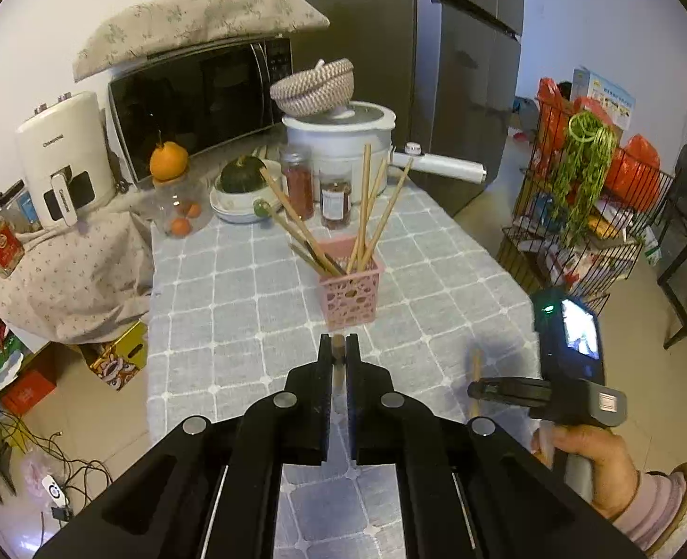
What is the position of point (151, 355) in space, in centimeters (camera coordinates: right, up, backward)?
(-28.9, -11.7, -35.7)

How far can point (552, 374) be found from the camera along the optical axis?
0.16 meters

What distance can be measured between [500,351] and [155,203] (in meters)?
0.68

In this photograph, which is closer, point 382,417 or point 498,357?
point 382,417

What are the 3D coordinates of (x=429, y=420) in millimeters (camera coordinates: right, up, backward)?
(25, -40, -74)

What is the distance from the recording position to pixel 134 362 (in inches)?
24.57

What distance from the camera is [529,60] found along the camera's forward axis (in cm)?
162.2

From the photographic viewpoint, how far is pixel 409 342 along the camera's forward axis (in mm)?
381

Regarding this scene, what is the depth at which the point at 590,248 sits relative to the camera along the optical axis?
1.516ft

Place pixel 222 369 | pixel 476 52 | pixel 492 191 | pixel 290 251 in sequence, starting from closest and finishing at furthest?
pixel 222 369, pixel 290 251, pixel 476 52, pixel 492 191

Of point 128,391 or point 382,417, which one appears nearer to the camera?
point 382,417

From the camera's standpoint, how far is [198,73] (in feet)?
1.46

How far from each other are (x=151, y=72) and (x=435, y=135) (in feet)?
2.25

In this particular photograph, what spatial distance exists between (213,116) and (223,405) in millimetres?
592

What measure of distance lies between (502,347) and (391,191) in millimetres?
428

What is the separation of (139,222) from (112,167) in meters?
0.18

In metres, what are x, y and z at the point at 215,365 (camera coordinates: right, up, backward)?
(-0.173, -0.118, -0.355)

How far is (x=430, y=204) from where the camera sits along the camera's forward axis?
1.993ft

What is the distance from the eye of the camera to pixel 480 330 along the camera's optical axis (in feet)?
1.27

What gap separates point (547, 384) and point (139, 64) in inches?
29.89

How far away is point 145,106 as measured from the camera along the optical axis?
408 mm

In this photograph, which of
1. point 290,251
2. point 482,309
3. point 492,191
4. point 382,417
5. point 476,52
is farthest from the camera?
point 492,191

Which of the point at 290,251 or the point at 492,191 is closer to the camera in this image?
the point at 290,251
